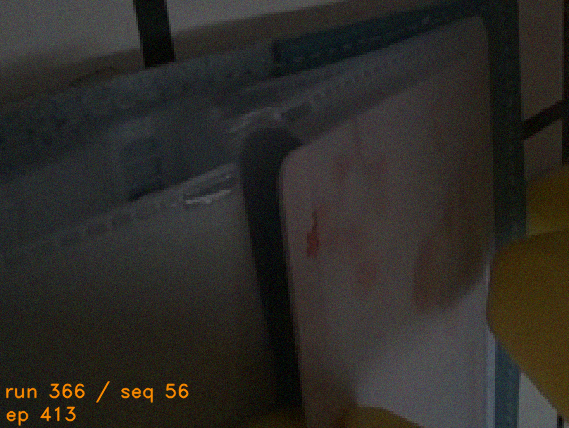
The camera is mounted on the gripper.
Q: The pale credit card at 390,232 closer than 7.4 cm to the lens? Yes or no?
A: no
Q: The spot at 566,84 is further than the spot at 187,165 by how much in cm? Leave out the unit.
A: 7.2
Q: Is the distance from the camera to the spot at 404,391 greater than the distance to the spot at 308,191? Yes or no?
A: yes
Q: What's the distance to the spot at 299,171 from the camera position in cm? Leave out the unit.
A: 8.1
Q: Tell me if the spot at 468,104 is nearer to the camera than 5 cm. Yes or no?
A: no
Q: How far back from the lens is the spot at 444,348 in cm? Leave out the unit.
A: 12.0
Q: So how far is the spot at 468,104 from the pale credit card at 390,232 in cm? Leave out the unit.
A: 2.9
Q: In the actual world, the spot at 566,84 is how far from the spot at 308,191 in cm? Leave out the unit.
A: 9.1
